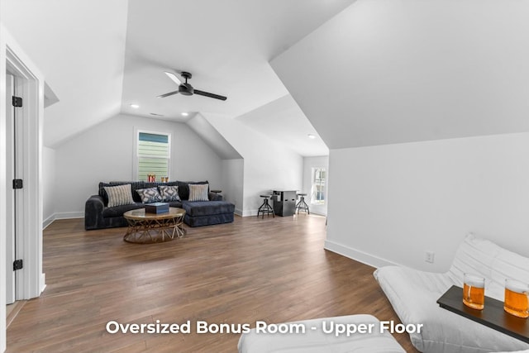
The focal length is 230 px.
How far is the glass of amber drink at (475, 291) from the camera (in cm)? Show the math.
Edge pixels: (474, 274), (473, 309)
True span ~ 19.7 cm
Apparent span = sqrt((474 - 473)**2 + (309 - 274)**2) = 35 px
Depth = focal length * true span / apparent span = 230 * 19.7 / 35 = 129.5 cm
